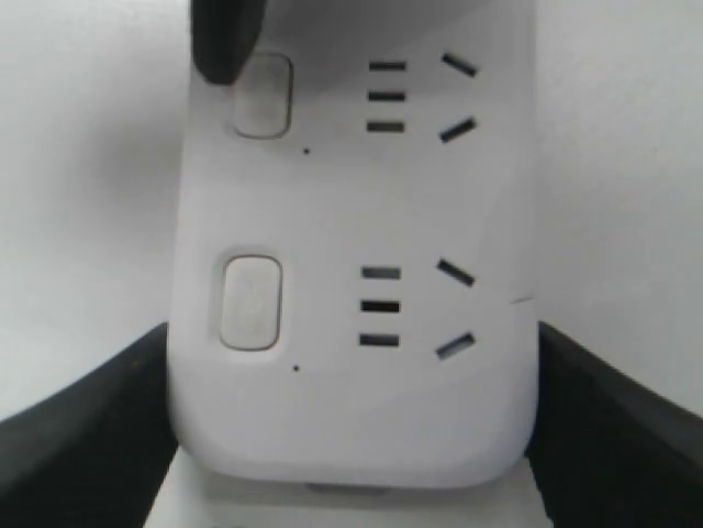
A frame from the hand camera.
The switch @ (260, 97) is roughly 1.2 centimetres across.
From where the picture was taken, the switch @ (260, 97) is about 10.6 centimetres away.
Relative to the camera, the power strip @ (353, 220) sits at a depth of 10.0 centimetres.
